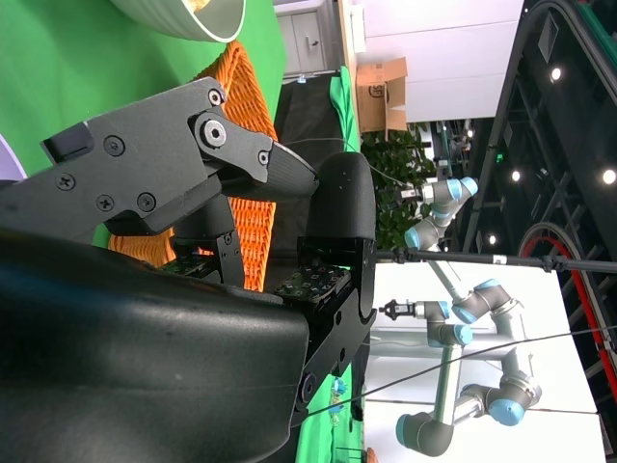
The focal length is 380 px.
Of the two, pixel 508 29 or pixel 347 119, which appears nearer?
pixel 347 119

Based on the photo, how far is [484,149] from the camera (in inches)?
199.14

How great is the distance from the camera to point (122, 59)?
0.339 m

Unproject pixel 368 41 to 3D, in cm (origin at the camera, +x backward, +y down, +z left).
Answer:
(-232.7, -117.7, -35.0)

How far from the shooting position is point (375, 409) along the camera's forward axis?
172.6cm

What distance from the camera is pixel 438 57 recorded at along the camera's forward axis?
7.717ft

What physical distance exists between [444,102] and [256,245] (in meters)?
2.550

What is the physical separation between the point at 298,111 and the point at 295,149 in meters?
0.158

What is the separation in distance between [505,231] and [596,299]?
72.80 inches

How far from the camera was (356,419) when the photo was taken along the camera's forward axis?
126.3cm

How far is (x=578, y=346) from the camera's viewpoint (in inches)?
145.09

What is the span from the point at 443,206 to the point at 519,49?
4.021m

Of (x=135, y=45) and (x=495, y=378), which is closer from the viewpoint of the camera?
(x=135, y=45)

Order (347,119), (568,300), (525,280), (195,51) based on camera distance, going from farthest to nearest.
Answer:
(568,300) > (525,280) > (347,119) > (195,51)

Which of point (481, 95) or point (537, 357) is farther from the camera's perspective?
point (481, 95)

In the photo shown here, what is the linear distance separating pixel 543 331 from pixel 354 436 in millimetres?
1265

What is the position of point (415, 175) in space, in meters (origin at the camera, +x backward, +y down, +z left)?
(-4.448, -0.656, -1.213)

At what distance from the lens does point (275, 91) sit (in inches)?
30.87

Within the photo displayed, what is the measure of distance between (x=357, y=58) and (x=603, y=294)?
316.6 centimetres

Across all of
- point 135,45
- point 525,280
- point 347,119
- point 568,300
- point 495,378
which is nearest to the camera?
point 135,45

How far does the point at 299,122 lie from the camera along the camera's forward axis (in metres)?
1.239

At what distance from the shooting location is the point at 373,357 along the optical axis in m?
1.742

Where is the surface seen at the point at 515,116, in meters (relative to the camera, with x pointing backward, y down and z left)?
(-4.824, -1.482, -2.629)
